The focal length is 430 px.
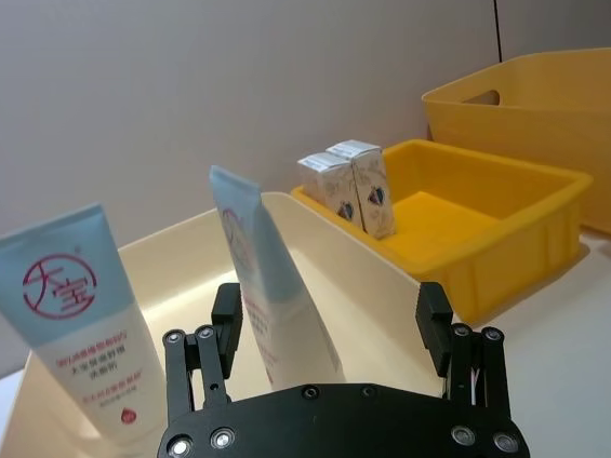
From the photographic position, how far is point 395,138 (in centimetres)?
53.6

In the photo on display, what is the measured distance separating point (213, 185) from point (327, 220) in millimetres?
147

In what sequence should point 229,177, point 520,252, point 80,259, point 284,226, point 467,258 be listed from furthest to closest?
point 284,226 → point 520,252 → point 467,258 → point 80,259 → point 229,177

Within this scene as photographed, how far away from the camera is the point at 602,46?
61.8cm

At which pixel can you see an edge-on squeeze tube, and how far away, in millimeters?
[268, 283], 219 millimeters

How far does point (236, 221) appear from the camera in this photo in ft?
0.743

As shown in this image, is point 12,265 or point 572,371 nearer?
point 12,265

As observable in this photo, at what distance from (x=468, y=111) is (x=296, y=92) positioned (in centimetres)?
18.6

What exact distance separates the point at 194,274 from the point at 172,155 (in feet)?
0.441

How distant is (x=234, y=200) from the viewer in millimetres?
220

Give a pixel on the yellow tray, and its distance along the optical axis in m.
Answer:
(522, 239), 0.310 m

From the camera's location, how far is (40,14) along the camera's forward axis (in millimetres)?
363

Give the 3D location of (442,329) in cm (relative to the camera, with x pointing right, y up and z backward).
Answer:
(5.2, -3.8, -16.1)

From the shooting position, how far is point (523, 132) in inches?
15.05

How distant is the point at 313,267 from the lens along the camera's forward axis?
448 millimetres

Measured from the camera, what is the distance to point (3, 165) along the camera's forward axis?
15.33 inches

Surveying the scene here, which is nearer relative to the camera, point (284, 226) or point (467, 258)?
point (467, 258)

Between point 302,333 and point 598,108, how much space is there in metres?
0.502

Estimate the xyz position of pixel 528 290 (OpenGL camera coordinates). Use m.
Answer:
(0.180, -0.049, -0.338)
